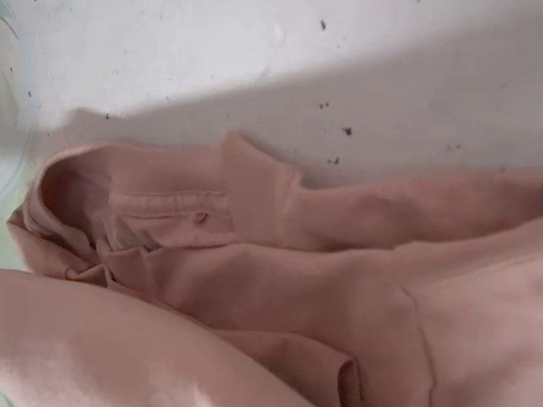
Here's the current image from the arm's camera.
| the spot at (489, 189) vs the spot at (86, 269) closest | the spot at (489, 189) |
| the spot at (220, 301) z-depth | 17.6 cm |
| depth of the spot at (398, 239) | 13.3 cm |
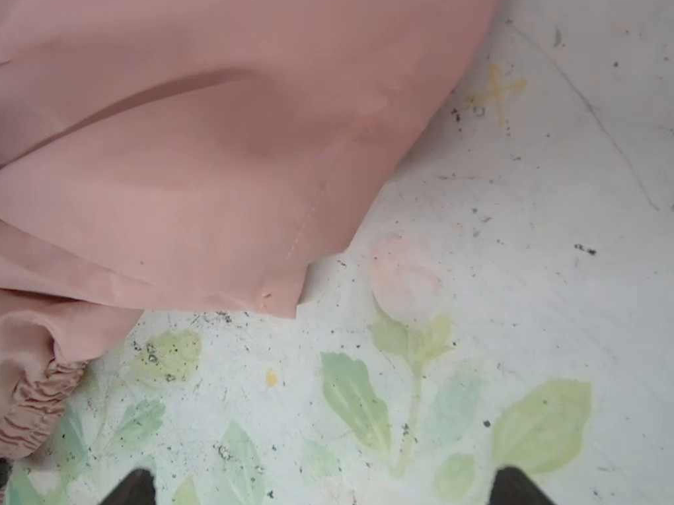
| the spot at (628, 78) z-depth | 18.6 cm |
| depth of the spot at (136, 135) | 19.7 cm |
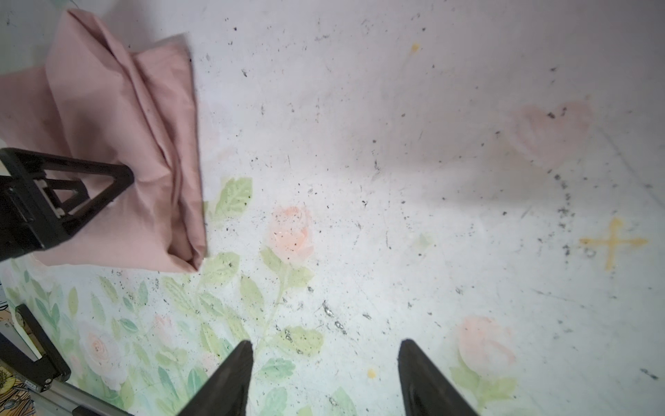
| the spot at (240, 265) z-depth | 22.2 cm |
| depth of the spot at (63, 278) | 35.8 cm |
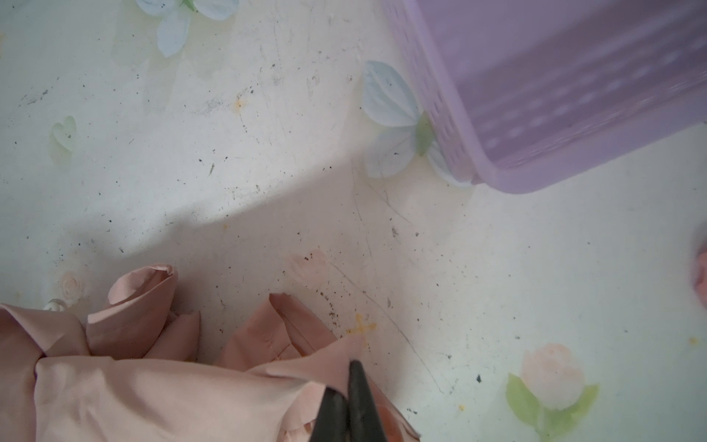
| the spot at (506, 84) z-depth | 17.1 cm |
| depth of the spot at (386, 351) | 20.7 cm |
